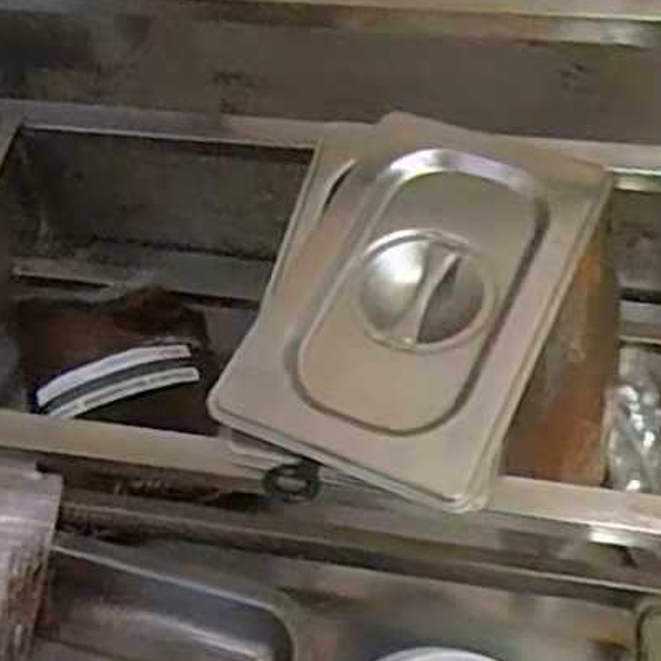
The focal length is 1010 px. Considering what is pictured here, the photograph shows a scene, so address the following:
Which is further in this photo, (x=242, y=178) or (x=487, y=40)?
(x=242, y=178)

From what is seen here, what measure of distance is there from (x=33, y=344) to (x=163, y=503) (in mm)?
192

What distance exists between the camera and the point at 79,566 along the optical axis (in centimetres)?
66.4

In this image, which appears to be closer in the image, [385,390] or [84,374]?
[385,390]

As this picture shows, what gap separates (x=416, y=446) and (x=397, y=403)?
0.068ft

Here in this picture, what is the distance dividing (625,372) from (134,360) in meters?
0.33

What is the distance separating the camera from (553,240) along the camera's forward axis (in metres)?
0.43

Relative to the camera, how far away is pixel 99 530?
0.63 m

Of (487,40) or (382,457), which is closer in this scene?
(382,457)

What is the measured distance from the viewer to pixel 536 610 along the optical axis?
2.268 ft

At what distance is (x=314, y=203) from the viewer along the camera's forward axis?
0.46m

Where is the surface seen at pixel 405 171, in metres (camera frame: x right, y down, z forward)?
(0.034, -0.072, 0.454)

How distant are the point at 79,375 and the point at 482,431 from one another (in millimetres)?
369

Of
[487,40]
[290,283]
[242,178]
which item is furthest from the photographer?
[242,178]

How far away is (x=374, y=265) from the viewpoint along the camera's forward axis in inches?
17.21

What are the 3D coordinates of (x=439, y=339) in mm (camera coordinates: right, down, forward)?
(46, 4, 421)

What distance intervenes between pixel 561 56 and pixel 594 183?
0.22 m

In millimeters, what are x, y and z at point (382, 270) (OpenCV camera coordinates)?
(22, -26, 435)

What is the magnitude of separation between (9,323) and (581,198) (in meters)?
0.45

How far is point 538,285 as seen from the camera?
420mm

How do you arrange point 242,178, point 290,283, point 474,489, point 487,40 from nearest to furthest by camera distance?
point 474,489, point 290,283, point 487,40, point 242,178

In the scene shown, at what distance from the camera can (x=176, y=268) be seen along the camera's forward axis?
774 millimetres

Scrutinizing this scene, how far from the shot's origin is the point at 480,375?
1.310ft
